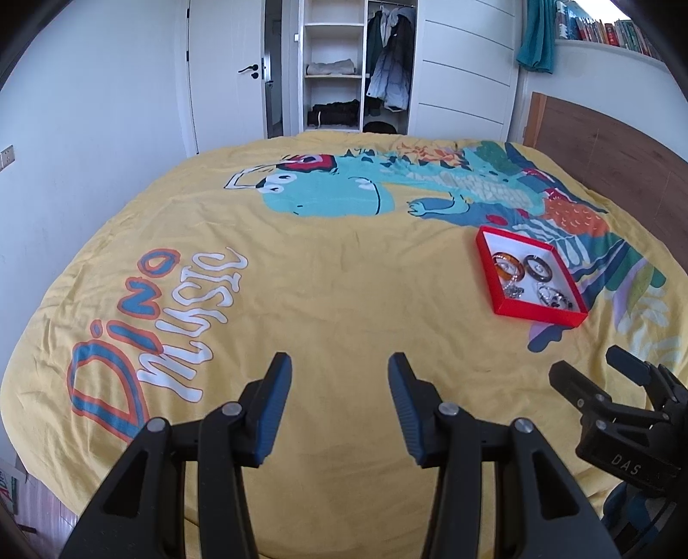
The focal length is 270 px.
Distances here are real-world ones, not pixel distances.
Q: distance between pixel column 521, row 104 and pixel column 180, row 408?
84 in
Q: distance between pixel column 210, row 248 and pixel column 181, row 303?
5 in
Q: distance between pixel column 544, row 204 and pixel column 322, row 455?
37 in
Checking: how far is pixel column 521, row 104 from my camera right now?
44 in
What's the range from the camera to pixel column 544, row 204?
26 in
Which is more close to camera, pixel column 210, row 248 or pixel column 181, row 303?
pixel column 181, row 303
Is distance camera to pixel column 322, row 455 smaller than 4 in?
no
